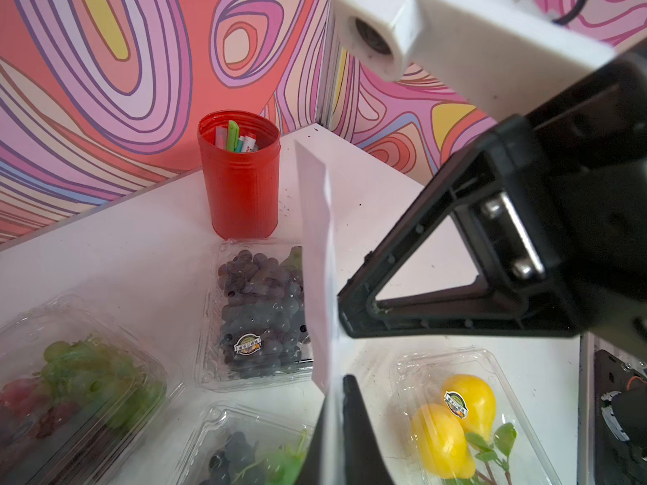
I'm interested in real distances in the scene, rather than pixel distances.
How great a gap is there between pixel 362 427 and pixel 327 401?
0.045 feet

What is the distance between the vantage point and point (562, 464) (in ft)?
0.999

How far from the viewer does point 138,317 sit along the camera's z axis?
0.351 meters

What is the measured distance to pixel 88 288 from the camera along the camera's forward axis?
367mm

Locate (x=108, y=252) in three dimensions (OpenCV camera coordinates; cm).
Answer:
(-30.1, 1.3, 40.5)

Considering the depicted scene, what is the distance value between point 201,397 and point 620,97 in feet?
1.208

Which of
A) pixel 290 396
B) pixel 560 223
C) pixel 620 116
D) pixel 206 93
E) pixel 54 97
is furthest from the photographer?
pixel 206 93

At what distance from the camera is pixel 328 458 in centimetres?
6.2

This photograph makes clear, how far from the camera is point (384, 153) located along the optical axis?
73.8 centimetres

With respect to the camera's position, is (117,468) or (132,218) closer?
(117,468)

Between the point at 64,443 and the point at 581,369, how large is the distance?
24.31 inches

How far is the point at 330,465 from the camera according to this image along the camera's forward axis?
0.061 metres

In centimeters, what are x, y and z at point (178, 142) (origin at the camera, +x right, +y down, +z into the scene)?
(-26.8, -17.6, 52.4)

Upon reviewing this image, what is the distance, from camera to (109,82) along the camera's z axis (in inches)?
16.01

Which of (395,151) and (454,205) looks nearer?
(454,205)

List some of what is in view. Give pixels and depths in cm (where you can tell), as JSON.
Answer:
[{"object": "dark grape box", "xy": [259, 310], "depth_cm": 30.3}, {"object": "white sticker sheet", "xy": [317, 251]}, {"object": "red pen cup", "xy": [242, 189], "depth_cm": 38.1}, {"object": "lemon box", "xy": [464, 415], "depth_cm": 26.6}]

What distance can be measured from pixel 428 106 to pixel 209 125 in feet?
1.571

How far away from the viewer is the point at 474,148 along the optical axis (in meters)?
0.084
